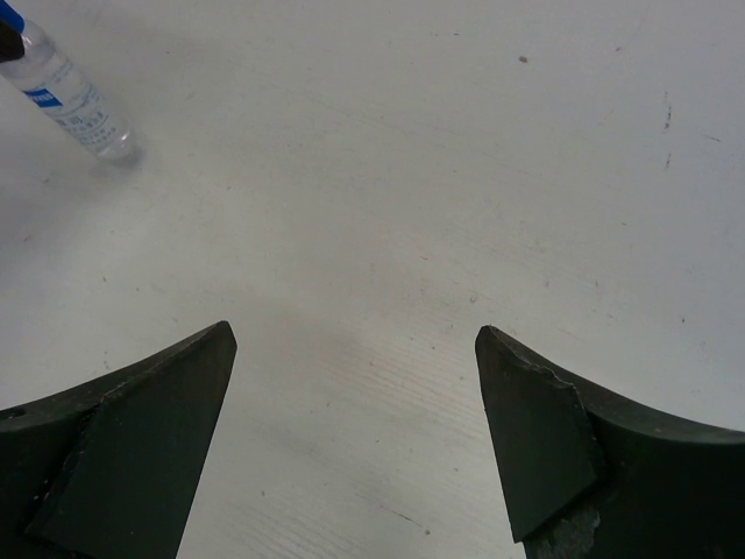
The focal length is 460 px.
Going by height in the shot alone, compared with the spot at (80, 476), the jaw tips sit higher.
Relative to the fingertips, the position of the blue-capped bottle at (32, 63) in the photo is higher.
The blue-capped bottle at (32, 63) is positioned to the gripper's left.
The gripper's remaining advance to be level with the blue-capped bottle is 15 cm.
